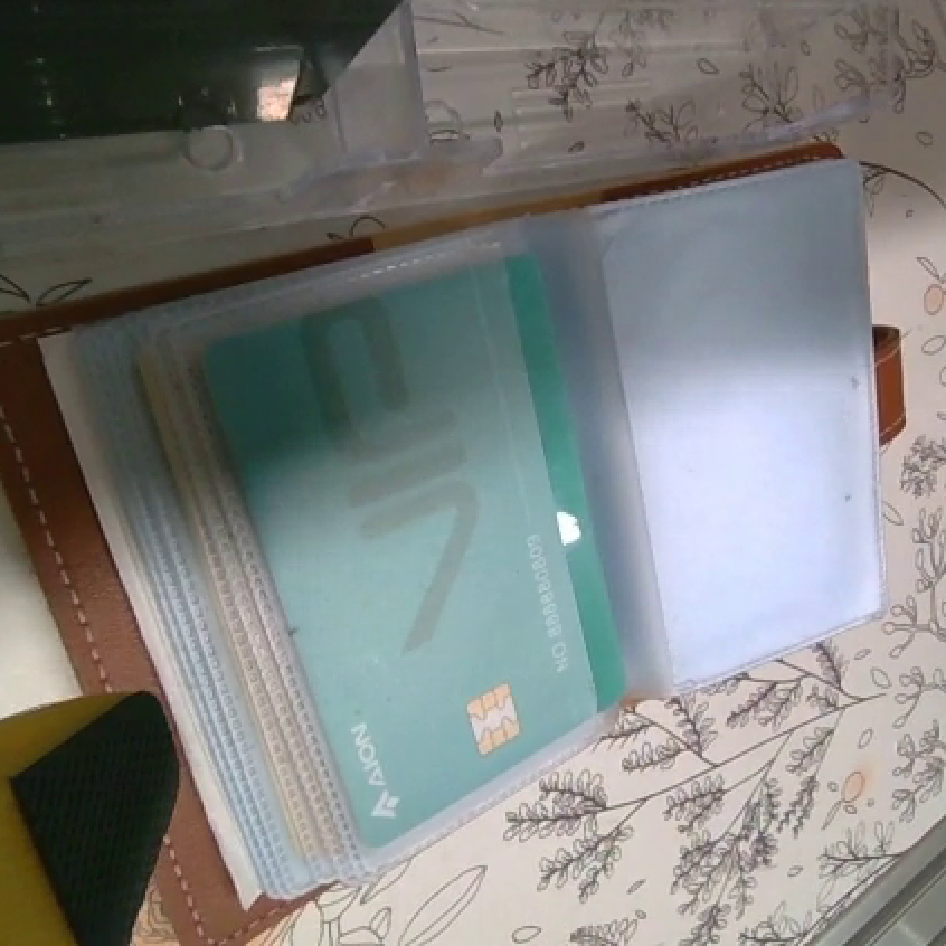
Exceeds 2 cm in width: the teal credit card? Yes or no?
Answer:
yes
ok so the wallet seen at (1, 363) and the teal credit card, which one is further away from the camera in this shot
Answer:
The teal credit card.
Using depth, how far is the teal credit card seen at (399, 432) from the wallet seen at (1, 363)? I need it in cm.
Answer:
It comes to 5.3 cm.
